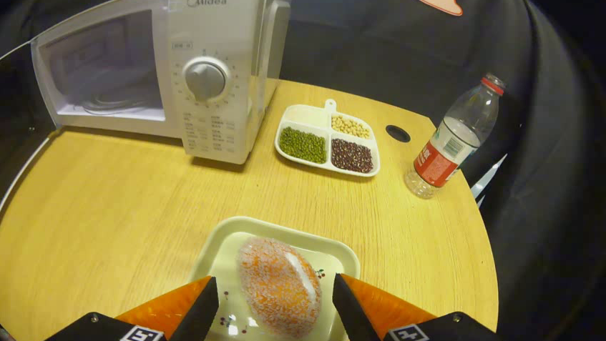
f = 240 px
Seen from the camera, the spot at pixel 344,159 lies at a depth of three hundred sixteen millimetres.
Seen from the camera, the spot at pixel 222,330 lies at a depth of one hundred forty-three millimetres.
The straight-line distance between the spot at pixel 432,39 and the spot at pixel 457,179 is four hundred five millimetres.
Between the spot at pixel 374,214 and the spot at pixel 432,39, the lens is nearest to the spot at pixel 374,214.
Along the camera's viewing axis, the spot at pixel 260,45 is one hundred seventy-eight millimetres out.
